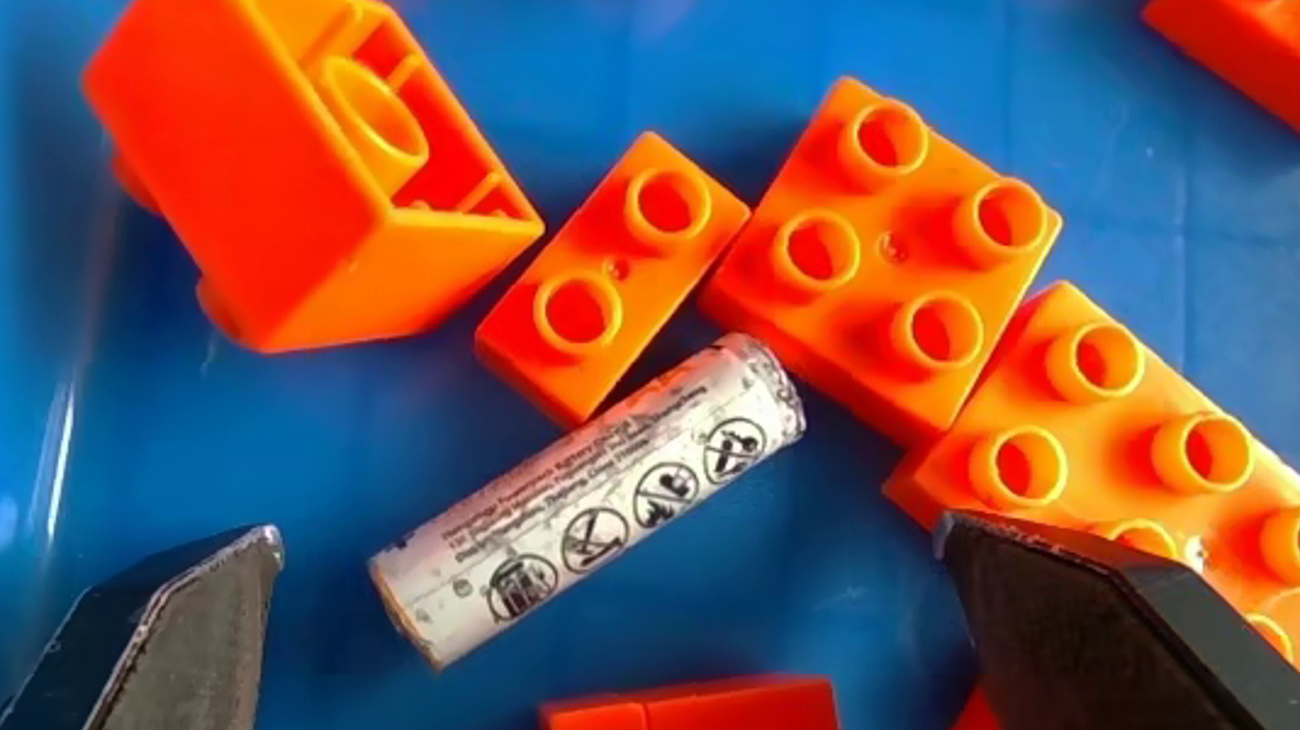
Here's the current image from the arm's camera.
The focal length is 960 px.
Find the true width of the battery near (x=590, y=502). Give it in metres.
Maybe 0.014m.
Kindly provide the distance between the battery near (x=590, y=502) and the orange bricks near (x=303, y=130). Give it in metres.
About 0.046m, straight-line.
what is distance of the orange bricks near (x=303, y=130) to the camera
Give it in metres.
It's about 0.086m away.
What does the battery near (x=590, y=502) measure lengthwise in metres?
close to 0.050m
